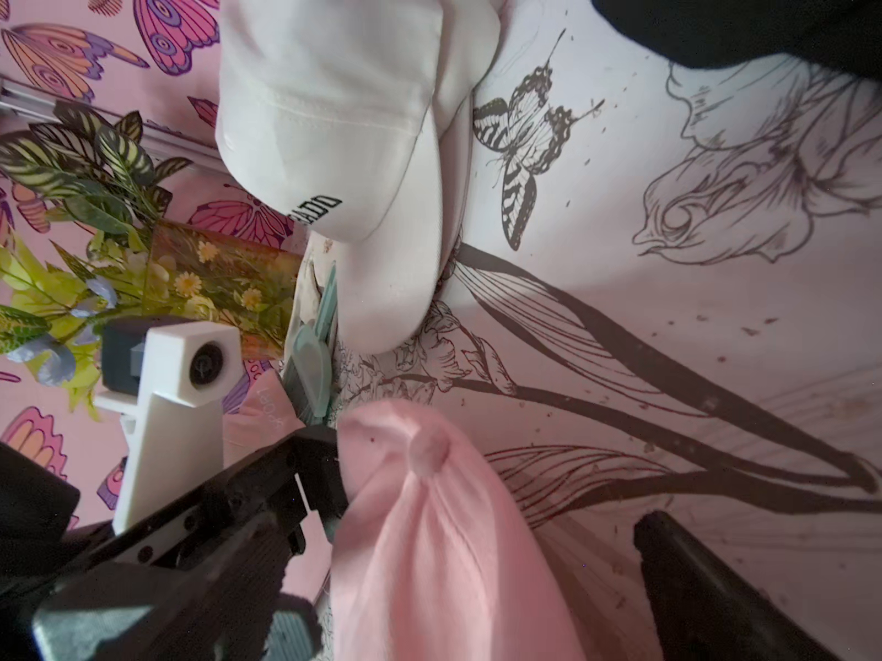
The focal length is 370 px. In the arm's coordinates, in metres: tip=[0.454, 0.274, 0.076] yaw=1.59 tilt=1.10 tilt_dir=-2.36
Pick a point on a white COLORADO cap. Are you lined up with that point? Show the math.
White COLORADO cap: pixel (339, 114)
Spot straight below the gripper: (608, 504)
Offset right in the picture ≈ -0.068 m
Offset up in the picture ≈ 0.156 m
Picture right, in the arm's axes = (cos(yaw), sin(yaw)) = (cos(1.59), sin(1.59)) = (-0.019, 1.000)
Picture up, in the arm's axes = (-sin(yaw), cos(yaw)) = (-1.000, -0.019)
Move = offset right × picture right + offset up × picture up = -0.068 × (-0.019, 1.000) + 0.156 × (-1.000, -0.019) = (-0.155, -0.071) m
Goal = tip + move = (0.454, 0.274) + (-0.155, -0.071) = (0.299, 0.203) m
Length of the move = √((-0.155)² + (-0.071)²) = 0.170 m
Lined up (within 0.02 m)? 0.170 ≥ 0.02, so no
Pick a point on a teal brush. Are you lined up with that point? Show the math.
Teal brush: pixel (314, 356)
Spot straight below the gripper: (608, 504)
Offset right in the picture ≈ -0.313 m
Offset up in the picture ≈ 0.087 m
Picture right, in the arm's axes = (cos(yaw), sin(yaw)) = (cos(1.59), sin(1.59)) = (-0.019, 1.000)
Picture up, in the arm's axes = (-sin(yaw), cos(yaw)) = (-1.000, -0.019)
Move = offset right × picture right + offset up × picture up = -0.313 × (-0.019, 1.000) + 0.087 × (-1.000, -0.019) = (-0.081, -0.315) m
Goal = tip + move = (0.454, 0.274) + (-0.081, -0.315) = (0.373, -0.041) m
Length of the move = √((-0.081)² + (-0.315)²) = 0.325 m
Lined up (within 0.02 m)? 0.325 ≥ 0.02, so no
